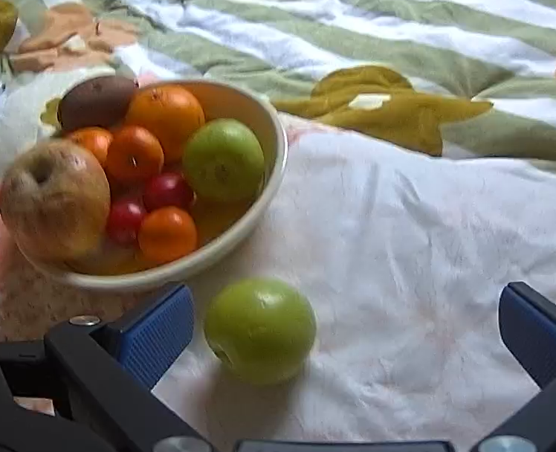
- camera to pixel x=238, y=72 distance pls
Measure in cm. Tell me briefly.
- The camera is 84.3 centimetres from pixel x=238, y=72.
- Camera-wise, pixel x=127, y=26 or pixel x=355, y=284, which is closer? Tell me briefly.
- It's pixel x=355, y=284.
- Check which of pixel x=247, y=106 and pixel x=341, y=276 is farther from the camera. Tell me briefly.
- That's pixel x=247, y=106.
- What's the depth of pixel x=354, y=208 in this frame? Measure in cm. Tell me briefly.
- Depth: 35.7 centimetres.
